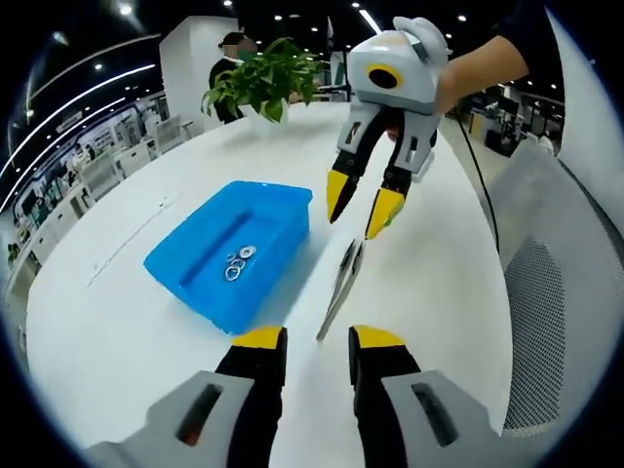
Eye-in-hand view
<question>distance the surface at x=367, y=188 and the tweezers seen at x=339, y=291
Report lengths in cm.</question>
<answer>Roughly 20.2 cm.</answer>
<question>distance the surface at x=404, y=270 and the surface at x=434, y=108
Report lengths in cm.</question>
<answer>Roughly 16.3 cm.</answer>
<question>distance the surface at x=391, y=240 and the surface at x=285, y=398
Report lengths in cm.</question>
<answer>Roughly 20.2 cm.</answer>
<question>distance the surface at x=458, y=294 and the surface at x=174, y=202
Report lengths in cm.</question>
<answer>Roughly 49.4 cm.</answer>
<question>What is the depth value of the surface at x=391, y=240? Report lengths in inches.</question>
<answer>Its depth is about 9.3 in.</answer>
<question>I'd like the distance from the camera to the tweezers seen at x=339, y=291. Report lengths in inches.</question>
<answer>Looks like 7.5 in.</answer>
